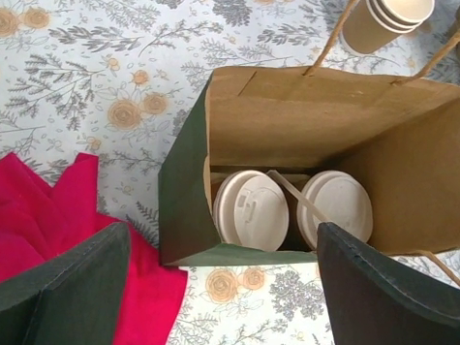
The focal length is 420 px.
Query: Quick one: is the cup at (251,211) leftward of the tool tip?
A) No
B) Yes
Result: A)
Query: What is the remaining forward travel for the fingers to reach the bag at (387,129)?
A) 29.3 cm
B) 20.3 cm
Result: B)
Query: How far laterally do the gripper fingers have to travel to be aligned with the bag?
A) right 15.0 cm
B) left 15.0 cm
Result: A)
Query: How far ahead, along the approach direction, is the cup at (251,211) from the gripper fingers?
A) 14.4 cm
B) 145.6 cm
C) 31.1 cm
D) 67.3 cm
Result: A)
